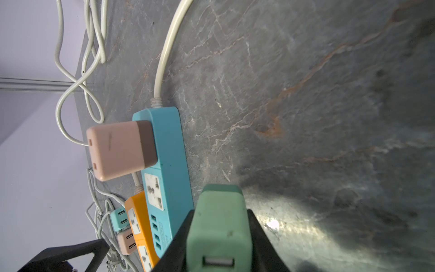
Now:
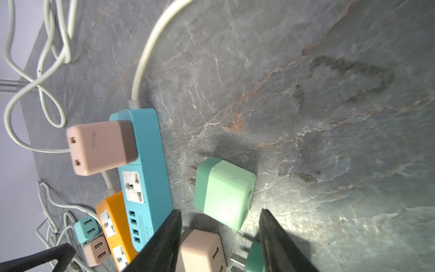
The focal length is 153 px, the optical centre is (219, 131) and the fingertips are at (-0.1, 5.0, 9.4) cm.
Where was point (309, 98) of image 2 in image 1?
[403, 91]
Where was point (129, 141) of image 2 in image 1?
[148, 144]
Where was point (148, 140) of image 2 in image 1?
[169, 142]
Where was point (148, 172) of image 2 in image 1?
[167, 177]
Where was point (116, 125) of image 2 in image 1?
[134, 126]
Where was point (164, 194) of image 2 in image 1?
[186, 201]
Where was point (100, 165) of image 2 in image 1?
[117, 170]
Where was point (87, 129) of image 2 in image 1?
[103, 131]
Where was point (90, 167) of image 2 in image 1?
[105, 172]
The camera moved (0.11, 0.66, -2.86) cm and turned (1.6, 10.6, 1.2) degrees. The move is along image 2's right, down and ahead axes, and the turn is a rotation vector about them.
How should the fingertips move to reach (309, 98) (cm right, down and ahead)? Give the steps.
Match in image 1: (403, 91)
Lens distortion: small
With the camera's turn undone = (403, 91) rotated by (-1.6, -10.6, -1.2) degrees = (344, 99)
Disparity in x = 344 - 309 = 35 px
Pixels from centre = 344 - 219 = 125 px
Depth = (focal length · move right - pixels from centre · move ahead) / disparity = (153 · 0.11 - 125 · (-2.86)) / 35 = (16.83 - (-357.5)) / 35 = 374.33 / 35 = 10.7 cm
Right of the camera = (x - centre x) · depth / focal length = (309 - 219) · 10.7 / 153 = 6.3 cm
Down from the camera = (y - centre y) · depth / focal length = (98 - 131) · 10.7 / 153 = -2.3 cm
Offset = (right, down, depth) - fingertips = (6.3, -2.3, 10.7) - (-0.1, 5.0, 9.4) = (6.4, -7.3, 1.3) cm
Is that point where the fingertips would close? no
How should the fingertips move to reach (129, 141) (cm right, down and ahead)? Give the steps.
Match in image 1: (148, 144)
Lens distortion: small
With the camera's turn undone = (148, 144) rotated by (-1.6, -10.6, -1.2) degrees = (110, 152)
Disparity in x = 110 - 129 = -19 px
Pixels from centre = 110 - 219 = -109 px
Depth = (focal length · move right - pixels from centre · move ahead) / disparity = (153 · 0.11 - (-109) · (-2.86)) / (-19) = (16.83 - 311.74) / (-19) = -294.91 / (-19) = 15.5 cm
Right of the camera = (x - centre x) · depth / focal length = (129 - 219) · 15.5 / 153 = -9.1 cm
Down from the camera = (y - centre y) · depth / focal length = (141 - 131) · 15.5 / 153 = 1.0 cm
Offset = (right, down, depth) - fingertips = (-9.1, 1.0, 15.5) - (-0.1, 5.0, 9.4) = (-9.0, -4.0, 6.1) cm
Is that point where the fingertips would close? no
